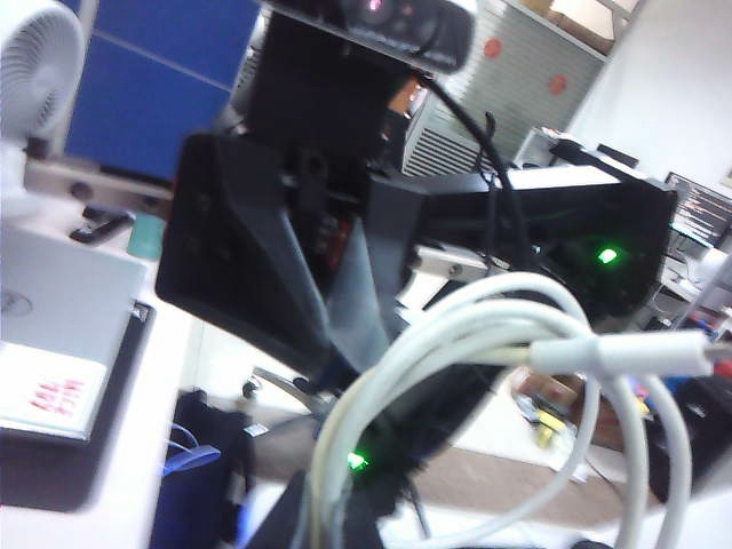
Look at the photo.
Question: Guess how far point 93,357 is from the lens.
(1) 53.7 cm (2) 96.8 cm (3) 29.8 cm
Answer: 1

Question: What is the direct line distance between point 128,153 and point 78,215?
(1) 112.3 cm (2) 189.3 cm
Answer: 2

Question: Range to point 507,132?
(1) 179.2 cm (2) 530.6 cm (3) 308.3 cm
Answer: 2

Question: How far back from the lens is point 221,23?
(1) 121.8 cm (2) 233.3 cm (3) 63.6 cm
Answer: 2

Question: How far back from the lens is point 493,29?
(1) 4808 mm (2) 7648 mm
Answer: 1

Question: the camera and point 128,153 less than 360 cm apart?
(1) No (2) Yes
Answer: 2

